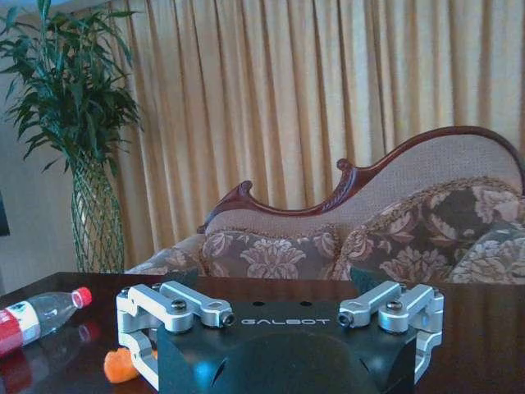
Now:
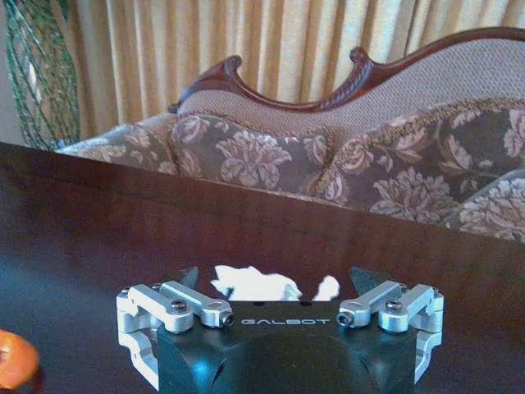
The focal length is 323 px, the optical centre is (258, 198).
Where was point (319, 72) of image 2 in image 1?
[318, 180]
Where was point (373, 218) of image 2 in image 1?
[342, 282]
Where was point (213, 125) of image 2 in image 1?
[236, 239]
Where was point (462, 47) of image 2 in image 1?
[422, 145]
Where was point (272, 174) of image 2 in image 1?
[292, 272]
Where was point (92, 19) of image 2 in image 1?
[131, 170]
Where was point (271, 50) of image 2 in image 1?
[275, 170]
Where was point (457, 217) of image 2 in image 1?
[452, 281]
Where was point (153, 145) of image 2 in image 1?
[189, 263]
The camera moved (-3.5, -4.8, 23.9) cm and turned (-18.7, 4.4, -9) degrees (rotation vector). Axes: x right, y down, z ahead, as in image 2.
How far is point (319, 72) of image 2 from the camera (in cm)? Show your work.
Same point in image 1: (318, 180)
Lens distortion: small
Without the rotation = (318, 180) rotated by (18.7, -4.4, 9) degrees = (307, 78)
Shift in x = 307 - 319 = -12 px
Pixels from centre = 307 - 258 = 49 px
Depth = (focal length · move right - pixels from centre · move ahead) / shift = (323 · (-3.5) - 49 · 23.9) / (-12) = (-1130.5 - 1171.1) / (-12) = -2301.6 / (-12) = 191.8 cm
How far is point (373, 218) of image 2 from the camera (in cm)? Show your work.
Same point in image 1: (342, 282)
Lens distortion: small
Without the rotation = (342, 282) rotated by (18.7, -4.4, 9) degrees = (308, 184)
Shift in x = 308 - 373 = -65 px
Pixels from centre = 308 - 258 = 50 px
Depth = (focal length · move right - pixels from centre · move ahead) / shift = (323 · (-3.5) - 50 · 23.9) / (-65) = (-1130.5 - 1195) / (-65) = -2325.5 / (-65) = 35.8 cm
